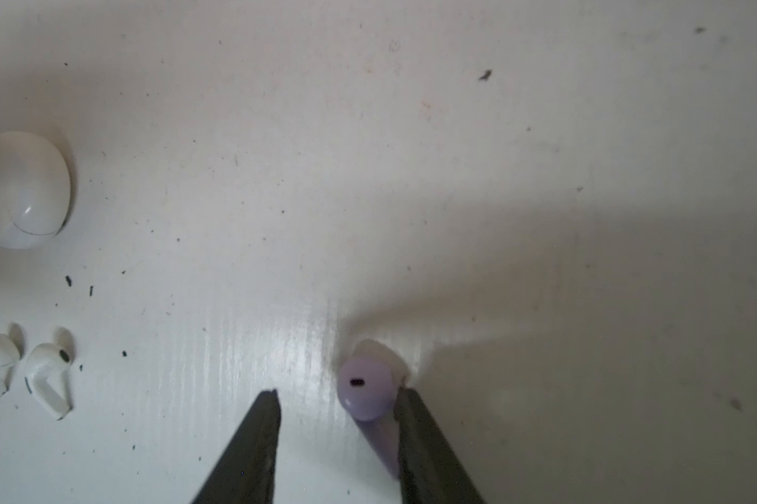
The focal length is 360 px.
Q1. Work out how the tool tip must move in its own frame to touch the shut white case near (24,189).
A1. 0.128 meters to the left, 0.027 meters up, 0.075 meters forward.

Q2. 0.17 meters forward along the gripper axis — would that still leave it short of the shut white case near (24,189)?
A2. Nope.

